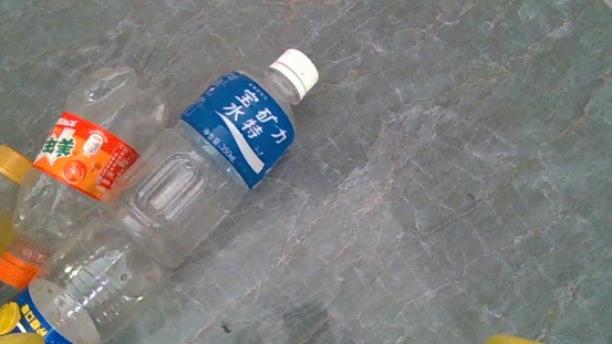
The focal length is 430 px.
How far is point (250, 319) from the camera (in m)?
0.282
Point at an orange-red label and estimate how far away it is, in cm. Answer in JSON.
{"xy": [82, 154], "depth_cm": 26.5}
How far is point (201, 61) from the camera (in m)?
0.344
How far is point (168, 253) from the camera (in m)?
0.260
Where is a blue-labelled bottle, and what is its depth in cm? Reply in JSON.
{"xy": [193, 176], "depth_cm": 25.3}
